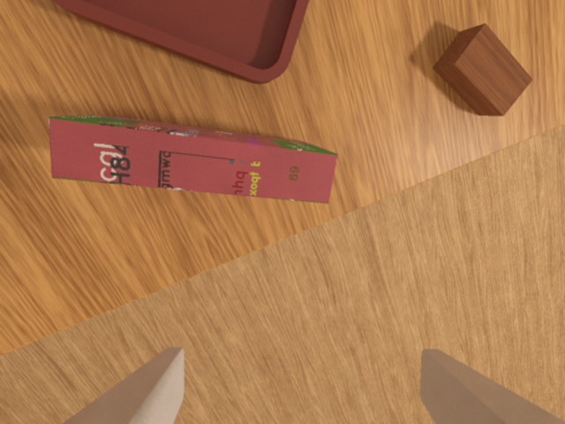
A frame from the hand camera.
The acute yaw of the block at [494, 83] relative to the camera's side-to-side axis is 36°.
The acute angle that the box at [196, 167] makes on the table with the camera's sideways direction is 8°.
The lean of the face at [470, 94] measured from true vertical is 0°.
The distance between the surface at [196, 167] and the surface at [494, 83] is 26.2 cm.
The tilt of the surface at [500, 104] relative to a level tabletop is 1°.
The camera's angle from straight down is 20°.
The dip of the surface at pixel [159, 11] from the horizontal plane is 0°.
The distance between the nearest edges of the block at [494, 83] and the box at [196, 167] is 13.4 cm.
